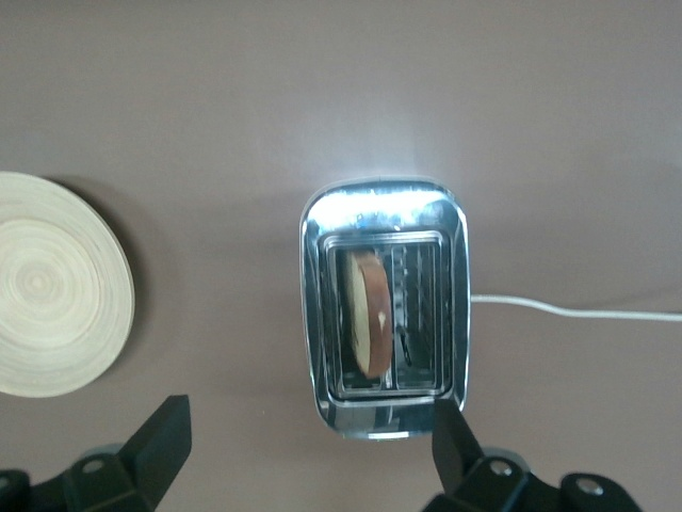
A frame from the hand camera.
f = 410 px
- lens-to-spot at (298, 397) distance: 59.1 cm
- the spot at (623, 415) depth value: 57.8 cm
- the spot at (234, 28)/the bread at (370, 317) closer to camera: The bread at (370, 317)
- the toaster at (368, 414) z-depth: 39.4 cm
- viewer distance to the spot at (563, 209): 53.4 cm
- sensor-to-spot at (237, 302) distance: 57.1 cm
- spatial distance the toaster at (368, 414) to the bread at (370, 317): 12.2 cm
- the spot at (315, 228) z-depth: 36.7 cm
